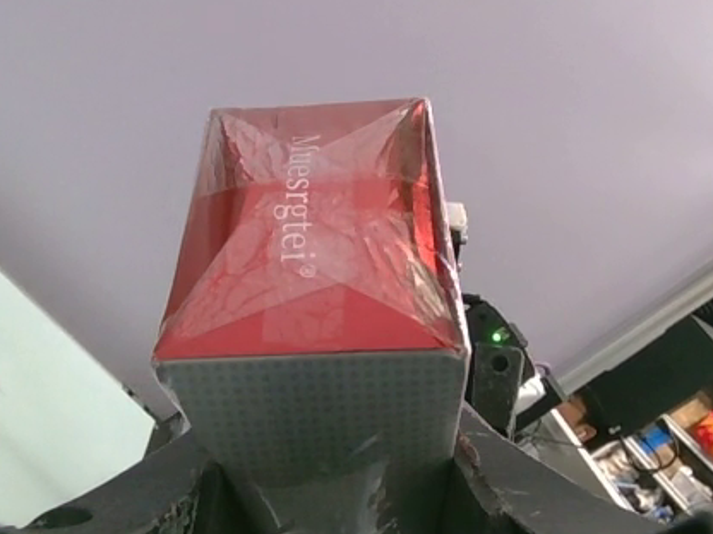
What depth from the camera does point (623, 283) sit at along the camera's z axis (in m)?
0.942

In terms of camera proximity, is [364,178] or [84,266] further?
[84,266]

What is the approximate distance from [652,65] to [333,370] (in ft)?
2.953

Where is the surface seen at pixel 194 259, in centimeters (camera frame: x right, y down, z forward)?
(-2.3, -0.1, 9.3)

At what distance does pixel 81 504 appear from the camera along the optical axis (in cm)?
7.7

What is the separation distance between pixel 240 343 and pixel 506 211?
83.8 cm

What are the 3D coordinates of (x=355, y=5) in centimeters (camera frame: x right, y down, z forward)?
(-0.1, -30.1, 79.3)

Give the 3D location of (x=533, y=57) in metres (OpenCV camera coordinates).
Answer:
(0.216, -0.255, 0.835)

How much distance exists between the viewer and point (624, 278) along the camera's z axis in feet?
3.087

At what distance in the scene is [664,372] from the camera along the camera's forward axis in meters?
1.088

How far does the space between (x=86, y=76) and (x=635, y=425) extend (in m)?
0.978

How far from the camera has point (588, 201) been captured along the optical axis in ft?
2.952

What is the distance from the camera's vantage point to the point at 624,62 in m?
0.852

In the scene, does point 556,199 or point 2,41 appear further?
point 556,199

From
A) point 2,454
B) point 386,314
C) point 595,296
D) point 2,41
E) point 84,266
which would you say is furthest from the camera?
point 595,296

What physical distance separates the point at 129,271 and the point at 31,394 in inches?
9.11

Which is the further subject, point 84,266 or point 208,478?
point 84,266

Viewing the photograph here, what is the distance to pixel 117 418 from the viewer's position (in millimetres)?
761

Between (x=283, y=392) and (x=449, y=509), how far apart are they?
2.8 cm

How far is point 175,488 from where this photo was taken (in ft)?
0.271

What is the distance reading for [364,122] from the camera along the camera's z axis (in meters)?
0.113

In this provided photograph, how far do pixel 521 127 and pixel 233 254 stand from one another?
817mm

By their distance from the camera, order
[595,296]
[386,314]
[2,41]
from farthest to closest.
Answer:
[595,296]
[2,41]
[386,314]
